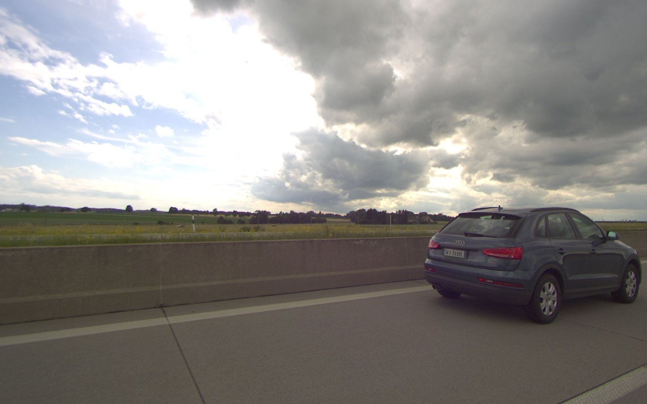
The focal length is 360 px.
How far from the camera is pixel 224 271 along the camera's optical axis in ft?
19.4

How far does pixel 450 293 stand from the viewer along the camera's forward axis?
396 cm

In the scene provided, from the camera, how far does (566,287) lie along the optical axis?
5.28m

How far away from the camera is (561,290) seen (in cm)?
520

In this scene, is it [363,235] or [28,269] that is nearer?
[363,235]

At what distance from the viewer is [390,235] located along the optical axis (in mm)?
3886

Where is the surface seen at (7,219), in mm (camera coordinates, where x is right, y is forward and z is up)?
(-19553, 22144, -1066)

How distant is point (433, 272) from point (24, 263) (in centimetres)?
511

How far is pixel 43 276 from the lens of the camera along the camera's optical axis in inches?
185

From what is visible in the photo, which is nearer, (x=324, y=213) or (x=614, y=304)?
(x=324, y=213)

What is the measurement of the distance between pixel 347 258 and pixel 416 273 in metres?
0.73

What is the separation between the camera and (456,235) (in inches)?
186

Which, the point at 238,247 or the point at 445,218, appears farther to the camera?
the point at 238,247

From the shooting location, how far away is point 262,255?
20.4 ft

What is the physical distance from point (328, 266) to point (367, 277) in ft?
1.66

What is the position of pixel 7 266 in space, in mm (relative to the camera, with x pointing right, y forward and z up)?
(-4022, 4545, -788)

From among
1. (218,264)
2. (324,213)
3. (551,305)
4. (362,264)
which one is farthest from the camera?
(218,264)

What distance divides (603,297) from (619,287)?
4.01ft

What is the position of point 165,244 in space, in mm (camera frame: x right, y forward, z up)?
(-2427, 5506, -640)

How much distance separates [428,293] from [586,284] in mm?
5758

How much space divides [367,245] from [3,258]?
15.0 feet

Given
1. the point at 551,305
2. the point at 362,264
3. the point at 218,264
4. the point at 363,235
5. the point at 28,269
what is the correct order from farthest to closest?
the point at 218,264 > the point at 551,305 > the point at 28,269 > the point at 363,235 > the point at 362,264

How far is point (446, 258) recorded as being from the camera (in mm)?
3926
